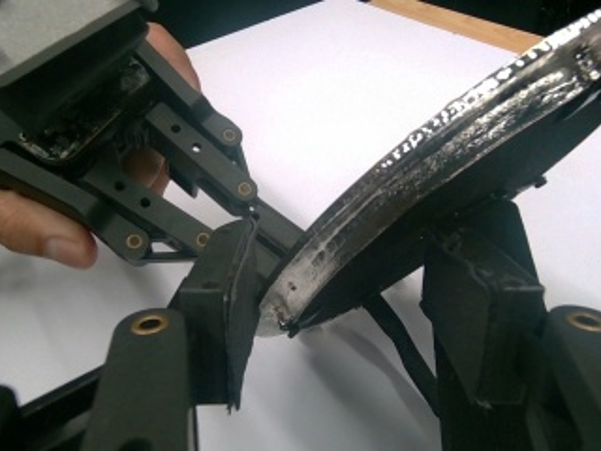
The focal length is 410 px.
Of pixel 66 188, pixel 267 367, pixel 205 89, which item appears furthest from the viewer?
pixel 205 89

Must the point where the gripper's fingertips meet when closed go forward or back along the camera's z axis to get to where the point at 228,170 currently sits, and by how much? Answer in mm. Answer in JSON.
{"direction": "forward", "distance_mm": 45}

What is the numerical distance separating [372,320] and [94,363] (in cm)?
14.9

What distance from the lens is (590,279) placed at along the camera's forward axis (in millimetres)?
225

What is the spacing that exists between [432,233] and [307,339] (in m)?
0.144

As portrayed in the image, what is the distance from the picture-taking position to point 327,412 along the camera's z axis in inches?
7.42

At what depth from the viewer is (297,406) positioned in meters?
0.191

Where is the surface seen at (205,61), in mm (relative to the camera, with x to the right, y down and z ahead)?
(-105, -182, 452)

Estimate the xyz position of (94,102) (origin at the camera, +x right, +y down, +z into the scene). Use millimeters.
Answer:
(-71, -43, 141)

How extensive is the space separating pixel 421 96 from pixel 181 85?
275 mm

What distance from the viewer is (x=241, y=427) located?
0.612 feet

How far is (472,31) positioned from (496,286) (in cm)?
50.3

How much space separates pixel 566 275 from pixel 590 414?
0.212 metres

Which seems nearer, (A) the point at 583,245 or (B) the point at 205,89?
(A) the point at 583,245

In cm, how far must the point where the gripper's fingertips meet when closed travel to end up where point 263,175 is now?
20.5

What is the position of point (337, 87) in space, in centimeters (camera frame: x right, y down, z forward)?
(3.6, -13.3, 39.2)

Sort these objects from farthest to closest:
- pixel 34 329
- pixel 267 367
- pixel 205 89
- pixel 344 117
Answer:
pixel 205 89 → pixel 344 117 → pixel 34 329 → pixel 267 367

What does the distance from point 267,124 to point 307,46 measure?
159 millimetres

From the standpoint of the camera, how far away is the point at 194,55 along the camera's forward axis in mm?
465

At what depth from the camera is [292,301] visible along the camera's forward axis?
89mm

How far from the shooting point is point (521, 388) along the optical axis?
0.230ft

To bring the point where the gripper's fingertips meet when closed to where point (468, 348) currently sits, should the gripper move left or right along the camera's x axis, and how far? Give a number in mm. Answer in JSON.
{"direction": "right", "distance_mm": 21}

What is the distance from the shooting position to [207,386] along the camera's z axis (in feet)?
0.241

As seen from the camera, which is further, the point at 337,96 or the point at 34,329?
the point at 337,96

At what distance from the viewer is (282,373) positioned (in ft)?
0.666

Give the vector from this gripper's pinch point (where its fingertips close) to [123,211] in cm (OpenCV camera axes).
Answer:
(-7.1, -1.1, 2.8)
